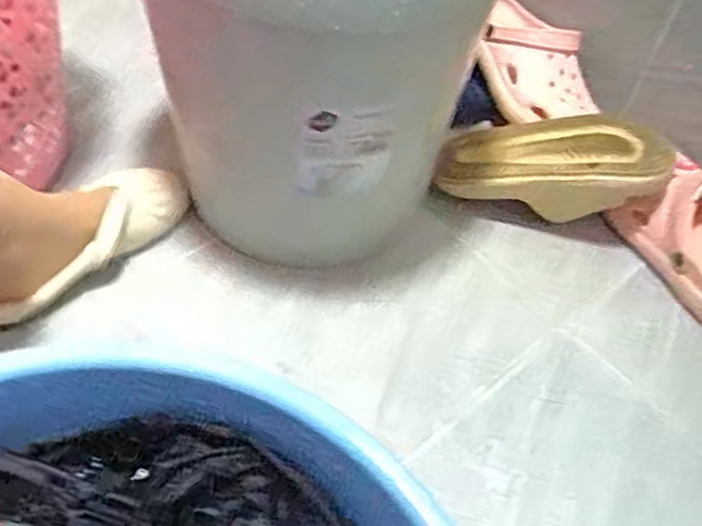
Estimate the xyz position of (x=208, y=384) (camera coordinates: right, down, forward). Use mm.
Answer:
(-94, 80, 464)

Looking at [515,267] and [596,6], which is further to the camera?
[596,6]

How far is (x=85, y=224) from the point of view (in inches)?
26.11

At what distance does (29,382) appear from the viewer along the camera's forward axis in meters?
0.46

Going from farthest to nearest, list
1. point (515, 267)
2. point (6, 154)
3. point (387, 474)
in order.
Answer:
point (515, 267), point (6, 154), point (387, 474)

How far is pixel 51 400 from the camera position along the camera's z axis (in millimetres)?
474

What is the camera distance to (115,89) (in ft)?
2.99

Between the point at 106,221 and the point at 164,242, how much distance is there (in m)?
0.08

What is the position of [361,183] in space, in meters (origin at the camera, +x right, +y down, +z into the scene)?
(0.010, -0.073, 0.649)

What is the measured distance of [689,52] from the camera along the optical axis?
0.84 m

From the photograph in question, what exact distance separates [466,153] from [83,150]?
477 millimetres

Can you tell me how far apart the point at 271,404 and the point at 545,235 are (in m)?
0.47

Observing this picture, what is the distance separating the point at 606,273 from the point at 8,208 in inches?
23.67

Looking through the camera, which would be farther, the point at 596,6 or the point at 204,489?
the point at 596,6

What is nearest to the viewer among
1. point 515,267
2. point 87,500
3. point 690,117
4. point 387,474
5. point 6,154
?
point 387,474

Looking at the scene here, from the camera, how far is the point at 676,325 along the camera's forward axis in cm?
74.4

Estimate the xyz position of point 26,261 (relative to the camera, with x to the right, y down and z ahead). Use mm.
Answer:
(-291, -2, 634)

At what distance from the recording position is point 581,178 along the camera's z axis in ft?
2.42

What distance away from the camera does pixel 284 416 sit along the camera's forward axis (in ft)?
1.51

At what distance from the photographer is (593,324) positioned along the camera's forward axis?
729 millimetres

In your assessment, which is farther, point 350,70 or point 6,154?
point 6,154

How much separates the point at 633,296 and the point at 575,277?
0.211ft

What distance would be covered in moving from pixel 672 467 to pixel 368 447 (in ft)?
1.15
